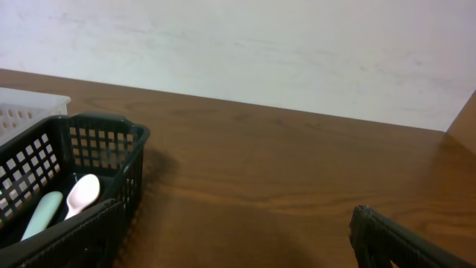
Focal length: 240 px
Query: Relative to the TCP, is the black basket near (78, 145) off to the right? Yes or no?
Result: No.
Query: What's the remaining forward stroke to the white basket near (27, 106)? In cm, please. No need to be exact.
Result: 23 cm.
Query: In the approach direction, what's the distance between the fingertips and the spoon near (83, 194)? In cm, please. No need to be exact.
Result: 16 cm.
Query: Could you work out how far sideways the hand has to go to line up with the spoon near (83, 194)? In cm, please. No need to be exact.
Result: 18 cm to the left.
Query: Sideways, where's the white basket near (27, 106) compared to the fingertips? In cm, please. No need to be exact.
Result: 28 cm to the left.
